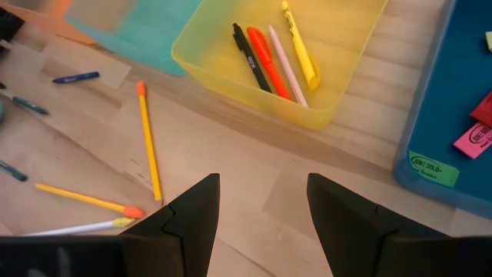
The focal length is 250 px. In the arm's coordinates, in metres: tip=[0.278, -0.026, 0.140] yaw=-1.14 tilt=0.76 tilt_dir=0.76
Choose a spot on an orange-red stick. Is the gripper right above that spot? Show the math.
Orange-red stick: at (265, 54)
Where the gripper would land: (299, 209)
Gap right in the picture ≈ -0.026 m
Gap up in the picture ≈ 0.179 m
Picture right, in the arm's axes = (cos(yaw), sin(yaw)) = (cos(-1.14), sin(-1.14)) = (0.418, -0.909)
Picture up, in the arm's axes = (-sin(yaw), cos(yaw)) = (0.909, 0.418)
Move = gap right × picture right + gap up × picture up = -0.026 × (0.418, -0.909) + 0.179 × (0.909, 0.418) = (0.152, 0.098) m
New position = tip + move = (0.278, -0.026) + (0.152, 0.098) = (0.430, 0.072) m
Distance to move = √(0.152² + 0.098²) = 0.181 m
Lined up (within 0.02 m)? 0.181 ≥ 0.02, so no
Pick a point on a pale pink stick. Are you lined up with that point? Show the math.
Pale pink stick: at (287, 64)
Where the gripper would land: (299, 209)
Gap right in the picture ≈ -0.002 m
Gap up in the picture ≈ 0.163 m
Picture right, in the arm's axes = (cos(yaw), sin(yaw)) = (cos(-1.14), sin(-1.14)) = (0.418, -0.909)
Picture up, in the arm's axes = (-sin(yaw), cos(yaw)) = (0.909, 0.418)
Move = gap right × picture right + gap up × picture up = -0.002 × (0.418, -0.909) + 0.163 × (0.909, 0.418) = (0.147, 0.070) m
New position = tip + move = (0.278, -0.026) + (0.147, 0.070) = (0.425, 0.044) m
Distance to move = √(0.147² + 0.070²) = 0.163 m
Lined up (within 0.02 m)? 0.163 ≥ 0.02, so no
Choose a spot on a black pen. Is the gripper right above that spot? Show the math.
Black pen: at (244, 51)
Where the gripper would land: (299, 209)
Gap right in the picture ≈ -0.055 m
Gap up in the picture ≈ 0.194 m
Picture right, in the arm's axes = (cos(yaw), sin(yaw)) = (cos(-1.14), sin(-1.14)) = (0.418, -0.909)
Picture up, in the arm's axes = (-sin(yaw), cos(yaw)) = (0.909, 0.418)
Move = gap right × picture right + gap up × picture up = -0.055 × (0.418, -0.909) + 0.194 × (0.909, 0.418) = (0.153, 0.131) m
New position = tip + move = (0.278, -0.026) + (0.153, 0.131) = (0.431, 0.105) m
Distance to move = √(0.153² + 0.131²) = 0.201 m
Lined up (within 0.02 m)? 0.201 ≥ 0.02, so no
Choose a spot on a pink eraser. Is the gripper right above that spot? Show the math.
Pink eraser: at (472, 140)
Where the gripper would land: (299, 209)
Gap right in the picture ≈ 0.156 m
Gap up in the picture ≈ 0.055 m
Picture right, in the arm's axes = (cos(yaw), sin(yaw)) = (cos(-1.14), sin(-1.14)) = (0.418, -0.909)
Picture up, in the arm's axes = (-sin(yaw), cos(yaw)) = (0.909, 0.418)
Move = gap right × picture right + gap up × picture up = 0.156 × (0.418, -0.909) + 0.055 × (0.909, 0.418) = (0.115, -0.119) m
New position = tip + move = (0.278, -0.026) + (0.115, -0.119) = (0.393, -0.145) m
Distance to move = √(0.115² + (-0.119)²) = 0.165 m
Lined up (within 0.02 m)? 0.165 ≥ 0.02, so no
